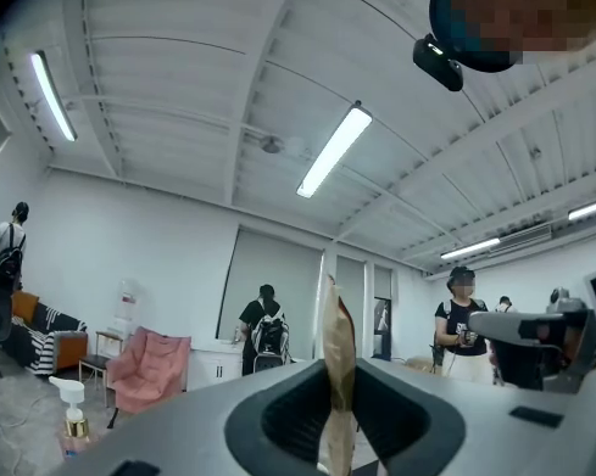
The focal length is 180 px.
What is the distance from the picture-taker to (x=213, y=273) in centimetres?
262.4

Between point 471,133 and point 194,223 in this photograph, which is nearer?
point 471,133

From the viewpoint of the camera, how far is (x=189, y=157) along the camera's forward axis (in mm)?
2331

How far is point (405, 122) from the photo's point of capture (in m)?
1.426

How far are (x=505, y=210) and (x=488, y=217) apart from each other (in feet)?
1.037

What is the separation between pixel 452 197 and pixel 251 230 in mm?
3178

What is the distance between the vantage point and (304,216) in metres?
3.241

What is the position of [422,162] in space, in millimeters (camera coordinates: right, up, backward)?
(1362, 920, -1752)

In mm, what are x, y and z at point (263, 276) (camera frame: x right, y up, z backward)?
(-562, -620, -2961)

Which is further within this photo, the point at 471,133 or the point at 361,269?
the point at 361,269

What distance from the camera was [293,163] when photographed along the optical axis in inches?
88.30

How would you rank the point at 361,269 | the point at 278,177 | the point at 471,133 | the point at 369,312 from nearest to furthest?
the point at 471,133 → the point at 278,177 → the point at 369,312 → the point at 361,269

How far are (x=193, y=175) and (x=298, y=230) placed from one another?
1.914m

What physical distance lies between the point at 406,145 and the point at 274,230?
2.353m

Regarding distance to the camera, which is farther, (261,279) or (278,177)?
(261,279)

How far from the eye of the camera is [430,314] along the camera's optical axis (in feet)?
12.196

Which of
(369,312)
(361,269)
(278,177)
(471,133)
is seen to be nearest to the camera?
(471,133)

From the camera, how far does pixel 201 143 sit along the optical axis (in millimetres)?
2099

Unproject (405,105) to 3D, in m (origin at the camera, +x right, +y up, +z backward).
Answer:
(0.866, 1.218, -1.292)

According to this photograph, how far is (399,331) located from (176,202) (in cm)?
484.7

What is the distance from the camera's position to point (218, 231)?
2884 millimetres

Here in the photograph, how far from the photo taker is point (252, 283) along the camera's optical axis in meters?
2.852

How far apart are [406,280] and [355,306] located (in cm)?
167.3
